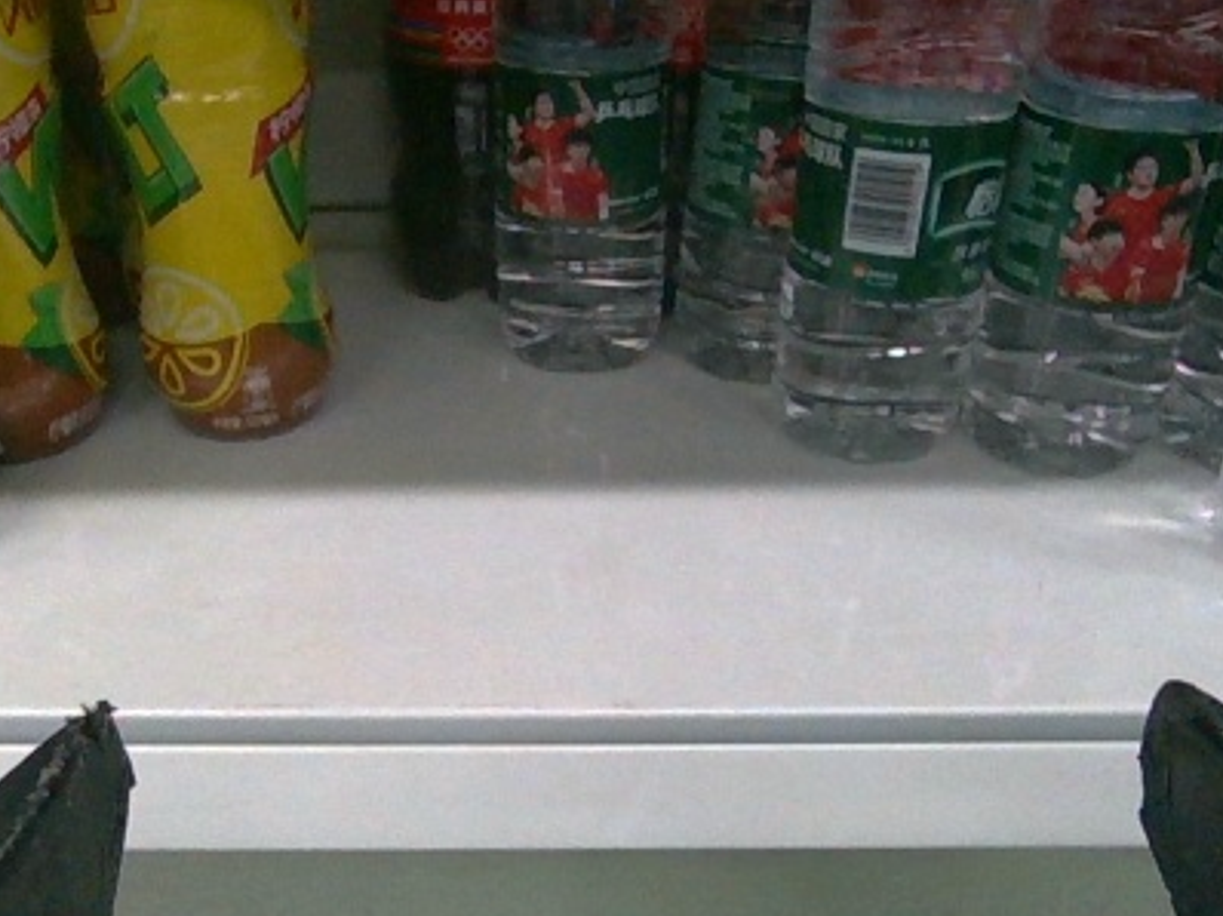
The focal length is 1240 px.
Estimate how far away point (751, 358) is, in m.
0.464
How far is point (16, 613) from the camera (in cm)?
34.7
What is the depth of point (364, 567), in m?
0.369
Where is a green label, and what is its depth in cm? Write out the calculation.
Position in the image: (895, 198)
Edges: (800, 199), (993, 212)
Size in the image = sqrt((993 - 800)**2 + (212 - 199)**2) = 193 px
True size ~ 5.8 cm
Distance = focal length * true size / size in the image = 1240 * 5.8 / 193 = 37.3 cm
